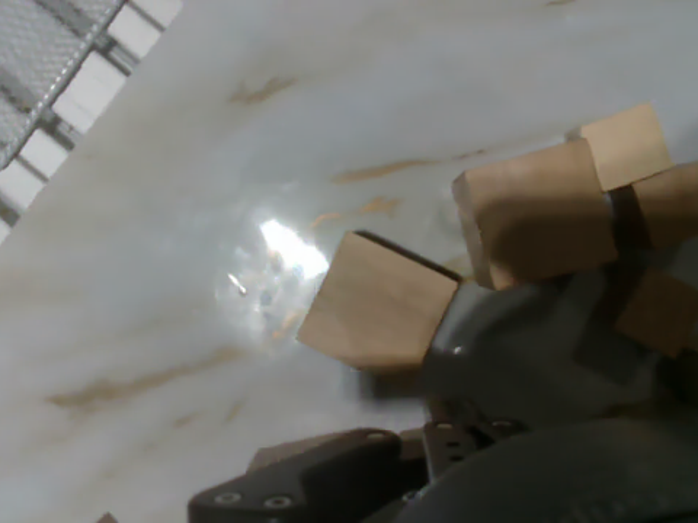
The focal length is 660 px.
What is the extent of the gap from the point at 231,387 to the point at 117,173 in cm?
11.6

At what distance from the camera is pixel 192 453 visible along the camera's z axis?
31.4 cm

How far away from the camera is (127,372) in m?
0.315

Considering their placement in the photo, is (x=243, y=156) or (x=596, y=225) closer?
(x=596, y=225)

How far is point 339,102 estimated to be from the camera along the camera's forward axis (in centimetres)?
30.9

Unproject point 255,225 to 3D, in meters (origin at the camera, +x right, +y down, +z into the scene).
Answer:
(-0.045, -0.017, 0.311)

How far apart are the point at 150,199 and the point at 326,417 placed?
5.26 inches

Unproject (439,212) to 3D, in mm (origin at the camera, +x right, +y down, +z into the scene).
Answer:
(42, -23, 308)

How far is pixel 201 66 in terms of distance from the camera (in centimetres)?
31.1

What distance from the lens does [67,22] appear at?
1.028ft

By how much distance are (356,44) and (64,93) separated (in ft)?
0.465

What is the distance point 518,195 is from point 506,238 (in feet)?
0.057

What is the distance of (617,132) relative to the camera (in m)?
0.274

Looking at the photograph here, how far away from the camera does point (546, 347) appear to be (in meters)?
0.307

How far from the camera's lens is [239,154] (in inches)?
12.24

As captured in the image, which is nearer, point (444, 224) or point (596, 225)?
point (596, 225)

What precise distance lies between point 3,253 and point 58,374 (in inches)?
2.52

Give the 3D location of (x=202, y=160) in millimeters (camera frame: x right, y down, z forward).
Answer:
(-70, -48, 312)

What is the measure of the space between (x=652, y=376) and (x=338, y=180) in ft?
0.560

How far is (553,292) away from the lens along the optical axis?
307 mm
